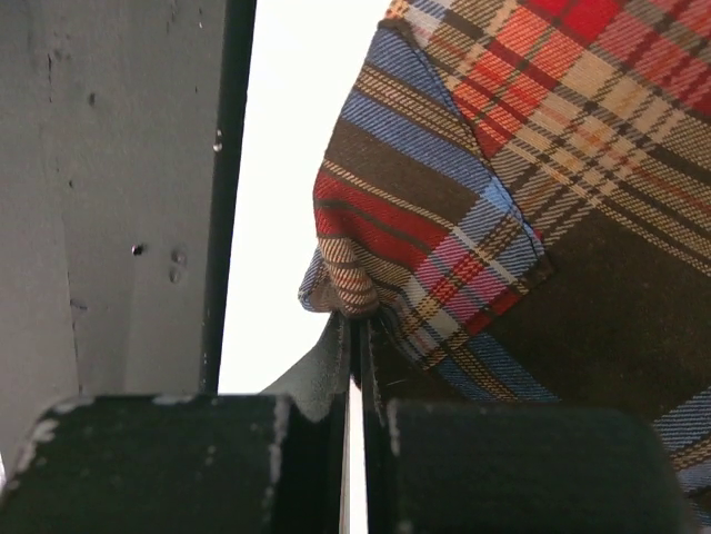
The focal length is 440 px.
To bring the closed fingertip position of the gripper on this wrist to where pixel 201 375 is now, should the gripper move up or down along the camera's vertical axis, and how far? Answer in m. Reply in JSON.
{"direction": "down", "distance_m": 0.032}

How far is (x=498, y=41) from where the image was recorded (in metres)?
0.12

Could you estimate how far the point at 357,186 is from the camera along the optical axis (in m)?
0.14

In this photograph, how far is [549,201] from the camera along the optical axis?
0.12 meters

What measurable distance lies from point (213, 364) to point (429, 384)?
0.13 m

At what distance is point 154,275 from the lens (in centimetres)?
17.6

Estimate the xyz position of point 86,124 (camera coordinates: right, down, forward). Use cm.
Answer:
(-9.7, -5.1, 15.9)

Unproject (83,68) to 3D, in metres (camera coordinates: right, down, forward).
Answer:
(-0.093, -0.068, 0.152)

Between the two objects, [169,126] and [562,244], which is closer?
[562,244]

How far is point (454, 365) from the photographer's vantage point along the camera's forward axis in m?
0.15

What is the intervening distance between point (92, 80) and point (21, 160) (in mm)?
50

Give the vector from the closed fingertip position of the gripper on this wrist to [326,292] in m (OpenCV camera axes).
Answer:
(-0.008, -0.007, 0.004)

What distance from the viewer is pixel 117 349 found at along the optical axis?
0.20 m

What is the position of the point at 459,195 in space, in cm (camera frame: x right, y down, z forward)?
(3.2, -2.1, 13.1)

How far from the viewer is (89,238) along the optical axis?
178 millimetres

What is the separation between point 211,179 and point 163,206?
24mm

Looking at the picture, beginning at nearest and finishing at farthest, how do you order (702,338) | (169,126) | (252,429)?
(252,429) → (702,338) → (169,126)

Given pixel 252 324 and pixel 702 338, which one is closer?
pixel 702 338

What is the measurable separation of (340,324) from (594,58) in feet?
0.32

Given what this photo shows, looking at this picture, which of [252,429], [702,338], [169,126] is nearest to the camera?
[252,429]

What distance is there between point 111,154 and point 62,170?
25mm

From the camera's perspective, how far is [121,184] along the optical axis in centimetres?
16.5

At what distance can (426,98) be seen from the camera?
0.413 feet

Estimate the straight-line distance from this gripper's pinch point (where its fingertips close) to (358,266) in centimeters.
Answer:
1.8

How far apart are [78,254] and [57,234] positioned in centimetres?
1.2

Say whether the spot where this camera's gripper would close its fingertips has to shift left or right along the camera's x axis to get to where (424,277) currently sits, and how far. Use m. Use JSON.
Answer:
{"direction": "right", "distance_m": 0.025}

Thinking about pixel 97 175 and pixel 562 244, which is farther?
pixel 97 175
